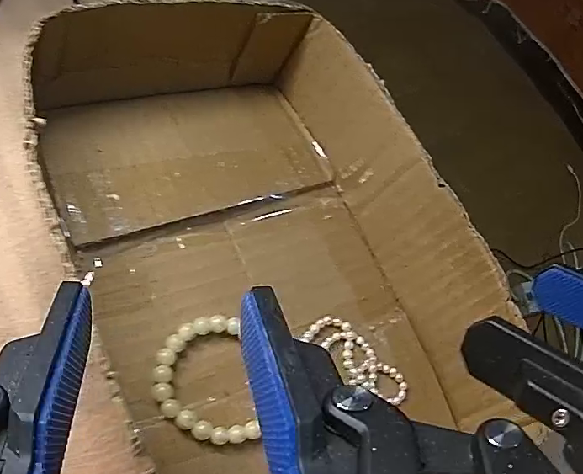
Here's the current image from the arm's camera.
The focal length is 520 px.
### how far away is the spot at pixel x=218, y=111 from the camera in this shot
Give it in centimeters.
roughly 28.6 centimeters

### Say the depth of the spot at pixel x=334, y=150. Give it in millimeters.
roughly 297 millimeters

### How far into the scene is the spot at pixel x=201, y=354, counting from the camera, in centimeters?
roughly 21.7 centimeters

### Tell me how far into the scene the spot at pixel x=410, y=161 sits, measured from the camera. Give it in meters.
roughly 0.262 meters

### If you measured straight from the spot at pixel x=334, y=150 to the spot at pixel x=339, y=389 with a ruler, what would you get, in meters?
roughly 0.222 meters

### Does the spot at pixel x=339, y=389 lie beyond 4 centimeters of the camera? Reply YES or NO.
YES

